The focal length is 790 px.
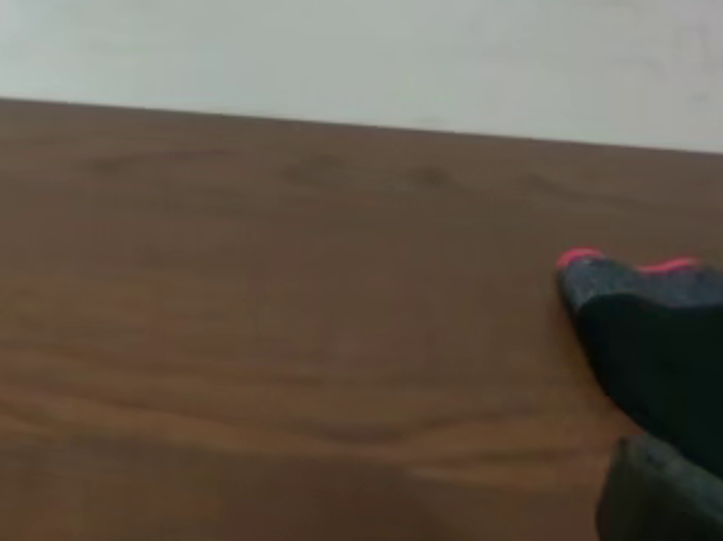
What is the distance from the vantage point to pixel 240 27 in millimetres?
564

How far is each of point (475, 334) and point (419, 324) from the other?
0.090 ft

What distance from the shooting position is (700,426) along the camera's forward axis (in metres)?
0.36

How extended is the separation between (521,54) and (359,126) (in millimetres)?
126

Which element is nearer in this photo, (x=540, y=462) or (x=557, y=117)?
(x=540, y=462)

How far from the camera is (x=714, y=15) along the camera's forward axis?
22.60 inches

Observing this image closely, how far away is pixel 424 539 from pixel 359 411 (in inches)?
2.58

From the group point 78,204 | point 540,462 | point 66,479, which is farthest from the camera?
point 78,204

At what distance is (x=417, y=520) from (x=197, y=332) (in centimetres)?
13.7

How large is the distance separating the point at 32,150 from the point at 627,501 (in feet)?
1.64

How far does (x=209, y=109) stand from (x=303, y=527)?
385 millimetres

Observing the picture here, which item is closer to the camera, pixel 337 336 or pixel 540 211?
pixel 337 336

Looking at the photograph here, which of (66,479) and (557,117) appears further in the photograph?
(557,117)

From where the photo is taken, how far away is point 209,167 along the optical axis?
522 mm

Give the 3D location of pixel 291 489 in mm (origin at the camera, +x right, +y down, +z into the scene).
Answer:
(-28, 85, 312)

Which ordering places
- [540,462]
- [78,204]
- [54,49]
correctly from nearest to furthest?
1. [540,462]
2. [78,204]
3. [54,49]

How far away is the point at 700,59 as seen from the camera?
0.59 m

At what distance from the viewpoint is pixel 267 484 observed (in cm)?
31.2

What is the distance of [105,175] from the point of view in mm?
499

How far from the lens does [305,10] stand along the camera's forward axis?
0.56 metres

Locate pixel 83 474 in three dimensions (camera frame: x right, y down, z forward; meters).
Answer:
(-0.109, 0.081, 0.301)

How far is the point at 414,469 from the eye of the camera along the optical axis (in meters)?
0.33

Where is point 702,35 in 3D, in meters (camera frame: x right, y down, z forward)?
(0.232, -0.165, 0.581)
